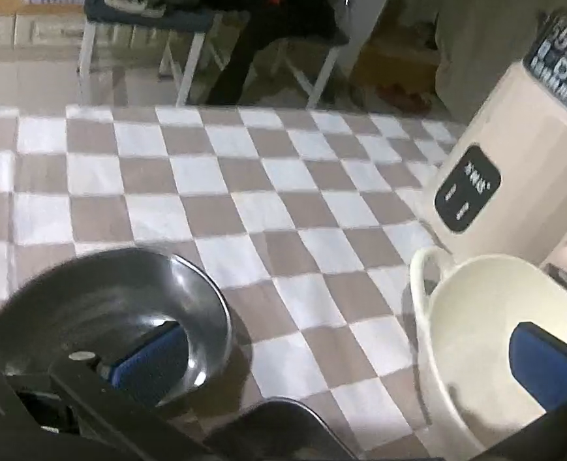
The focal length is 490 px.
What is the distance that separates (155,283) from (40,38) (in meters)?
1.727

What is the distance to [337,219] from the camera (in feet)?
1.183

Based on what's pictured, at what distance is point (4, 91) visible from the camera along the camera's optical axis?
1445 mm

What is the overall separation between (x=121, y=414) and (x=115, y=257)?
15.7cm

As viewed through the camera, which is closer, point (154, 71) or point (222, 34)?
point (222, 34)

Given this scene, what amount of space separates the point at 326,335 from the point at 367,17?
208.5 centimetres

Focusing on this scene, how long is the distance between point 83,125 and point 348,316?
9.20 inches

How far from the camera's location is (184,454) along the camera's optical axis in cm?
6.6

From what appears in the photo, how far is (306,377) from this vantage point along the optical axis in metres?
0.249

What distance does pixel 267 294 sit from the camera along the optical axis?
11.27 inches

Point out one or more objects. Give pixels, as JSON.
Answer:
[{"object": "cream bowl", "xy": [487, 324]}]

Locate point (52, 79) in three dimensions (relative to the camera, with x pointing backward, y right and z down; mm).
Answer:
(-1577, -858, -530)

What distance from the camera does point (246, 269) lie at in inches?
11.61

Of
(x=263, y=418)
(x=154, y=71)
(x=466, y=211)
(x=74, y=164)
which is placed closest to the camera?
(x=263, y=418)

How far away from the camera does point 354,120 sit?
48.3 cm

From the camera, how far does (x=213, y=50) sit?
1.556 metres

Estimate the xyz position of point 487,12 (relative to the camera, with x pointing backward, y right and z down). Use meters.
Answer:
(-2.242, 1.063, -1.168)

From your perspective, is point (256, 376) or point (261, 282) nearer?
point (256, 376)
